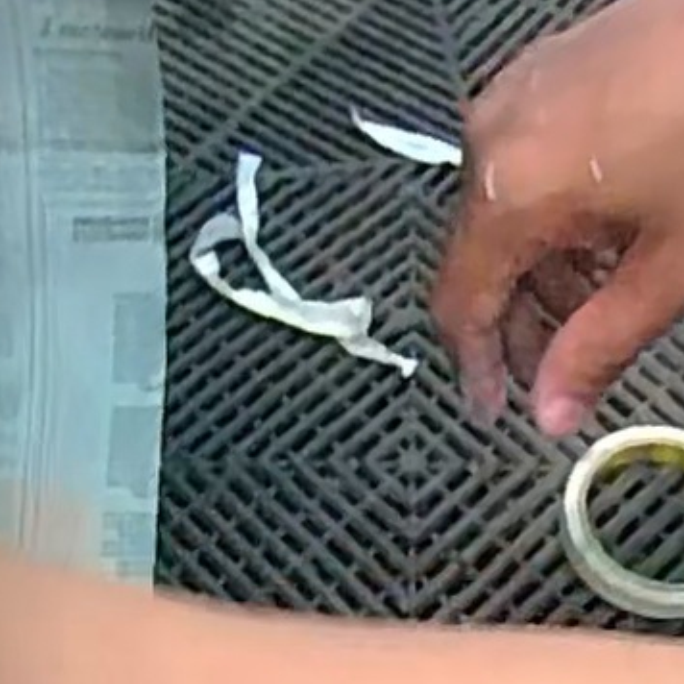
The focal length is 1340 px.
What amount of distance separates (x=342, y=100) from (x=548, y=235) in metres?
0.517

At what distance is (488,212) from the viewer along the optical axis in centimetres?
37.5

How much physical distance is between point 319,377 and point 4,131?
0.867ft

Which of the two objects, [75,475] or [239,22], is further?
[239,22]

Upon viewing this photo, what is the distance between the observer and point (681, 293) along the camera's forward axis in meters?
0.377

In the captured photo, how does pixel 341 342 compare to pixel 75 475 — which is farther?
pixel 341 342

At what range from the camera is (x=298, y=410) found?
71.1 cm

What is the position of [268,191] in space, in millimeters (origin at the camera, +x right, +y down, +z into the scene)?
(-45, -91, 813)

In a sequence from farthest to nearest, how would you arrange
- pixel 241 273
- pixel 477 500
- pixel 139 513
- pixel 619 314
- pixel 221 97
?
1. pixel 221 97
2. pixel 241 273
3. pixel 477 500
4. pixel 139 513
5. pixel 619 314

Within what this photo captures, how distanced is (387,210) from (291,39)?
0.182m

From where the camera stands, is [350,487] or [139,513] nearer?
[139,513]

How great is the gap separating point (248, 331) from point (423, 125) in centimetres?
20.5

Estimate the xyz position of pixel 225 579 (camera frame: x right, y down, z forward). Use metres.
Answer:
(-0.058, 0.117, 0.655)

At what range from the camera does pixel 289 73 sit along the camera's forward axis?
2.918ft

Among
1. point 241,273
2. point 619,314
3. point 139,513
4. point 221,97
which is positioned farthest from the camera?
point 221,97

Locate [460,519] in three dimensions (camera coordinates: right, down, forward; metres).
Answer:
(0.060, 0.090, 0.676)

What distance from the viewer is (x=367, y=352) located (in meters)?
0.721

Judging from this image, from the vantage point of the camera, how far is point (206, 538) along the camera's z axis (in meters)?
0.666

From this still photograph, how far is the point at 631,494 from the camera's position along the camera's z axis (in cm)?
68.4

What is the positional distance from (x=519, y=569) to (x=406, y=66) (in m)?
0.379

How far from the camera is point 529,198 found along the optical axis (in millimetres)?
369

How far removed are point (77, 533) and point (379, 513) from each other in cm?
21.7

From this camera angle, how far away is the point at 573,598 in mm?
648
